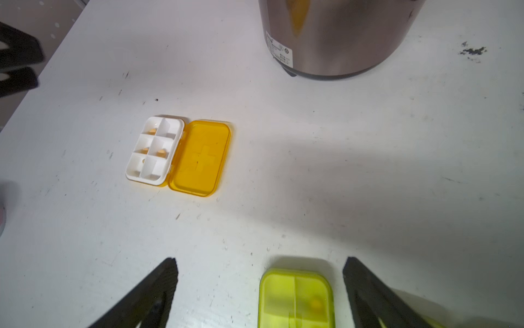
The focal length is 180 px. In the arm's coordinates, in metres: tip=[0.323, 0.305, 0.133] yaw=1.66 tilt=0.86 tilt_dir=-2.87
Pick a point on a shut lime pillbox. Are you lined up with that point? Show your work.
Shut lime pillbox: pixel (295, 298)
Where the gripper would land if lowered vertically: (283, 253)
Gap right in the picture ≈ 0.011 m
Gap up in the picture ≈ -0.035 m
Picture right, in the arm's axes = (cos(yaw), sin(yaw)) = (cos(1.66), sin(1.66)) = (-0.089, 0.996)
Picture up, in the arm's axes = (-sin(yaw), cos(yaw)) = (-0.996, -0.089)
Move = gap right * picture right + gap up * picture up = 0.011 * (-0.089, 0.996) + (-0.035) * (-0.996, -0.089) = (0.034, 0.014) m
Goal = tip + move = (0.323, 0.305) + (0.034, 0.014) = (0.357, 0.319) m
Distance to move = sqrt(0.034^2 + 0.014^2) = 0.037 m
Lined up (within 0.02 m)? 0.037 >= 0.02, so no
